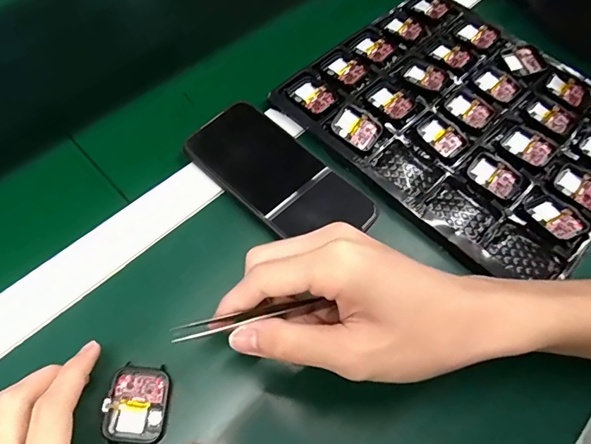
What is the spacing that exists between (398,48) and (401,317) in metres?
0.333

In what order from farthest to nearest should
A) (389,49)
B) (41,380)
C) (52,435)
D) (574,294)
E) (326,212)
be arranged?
(389,49)
(326,212)
(574,294)
(41,380)
(52,435)

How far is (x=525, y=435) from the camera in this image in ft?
1.006

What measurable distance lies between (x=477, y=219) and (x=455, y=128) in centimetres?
9.1

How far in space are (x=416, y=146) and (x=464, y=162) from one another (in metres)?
0.043

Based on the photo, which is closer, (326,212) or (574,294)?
(574,294)

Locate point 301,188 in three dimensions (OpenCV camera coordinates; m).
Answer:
(0.004, -0.029, 0.362)

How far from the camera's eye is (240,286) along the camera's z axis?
0.803 feet

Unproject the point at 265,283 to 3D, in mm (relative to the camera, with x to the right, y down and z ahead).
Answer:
(-17, 33, 236)

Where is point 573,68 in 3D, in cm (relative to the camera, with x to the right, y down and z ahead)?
(28.0, -15.7, 45.9)

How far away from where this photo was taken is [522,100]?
43.9 cm

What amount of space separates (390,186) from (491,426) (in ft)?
0.612

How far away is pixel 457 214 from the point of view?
1.210 ft

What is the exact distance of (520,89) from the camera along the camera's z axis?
0.443m

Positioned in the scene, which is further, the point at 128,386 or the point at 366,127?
the point at 366,127

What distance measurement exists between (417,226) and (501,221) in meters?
0.068

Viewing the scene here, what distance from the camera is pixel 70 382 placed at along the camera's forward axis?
23.2 centimetres

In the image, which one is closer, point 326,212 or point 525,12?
point 326,212

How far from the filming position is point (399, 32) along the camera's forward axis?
47.1cm

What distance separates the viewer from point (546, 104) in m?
0.443

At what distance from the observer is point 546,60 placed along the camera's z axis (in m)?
0.468

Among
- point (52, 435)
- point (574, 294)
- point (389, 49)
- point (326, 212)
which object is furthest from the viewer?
point (389, 49)

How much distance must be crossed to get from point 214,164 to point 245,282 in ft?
0.464
